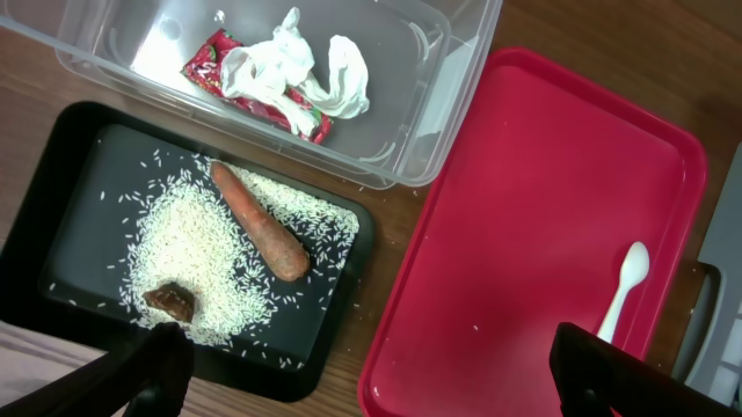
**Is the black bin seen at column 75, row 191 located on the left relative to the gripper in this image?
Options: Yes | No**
Yes

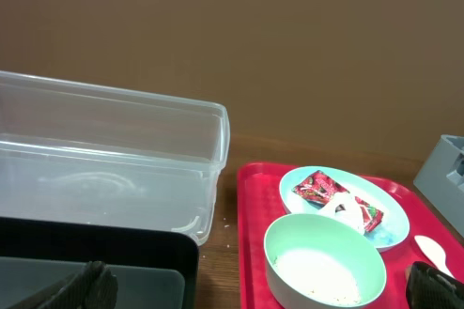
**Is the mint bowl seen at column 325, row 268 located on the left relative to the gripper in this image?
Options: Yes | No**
No

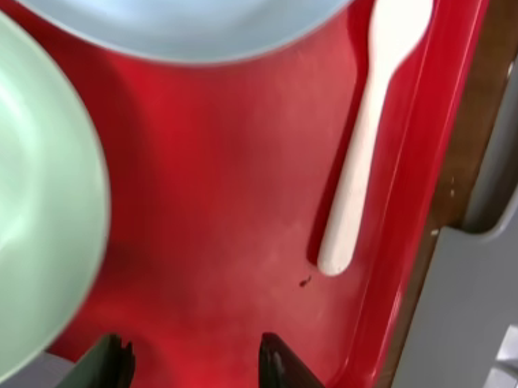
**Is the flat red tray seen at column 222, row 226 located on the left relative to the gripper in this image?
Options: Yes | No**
No

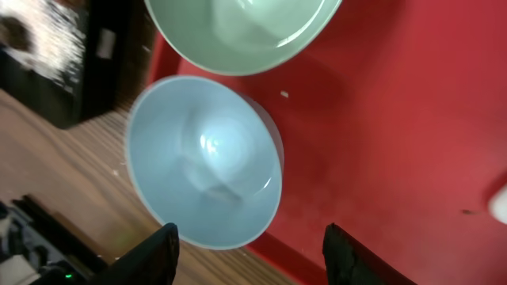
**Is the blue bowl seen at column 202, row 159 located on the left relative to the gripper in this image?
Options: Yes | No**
Yes

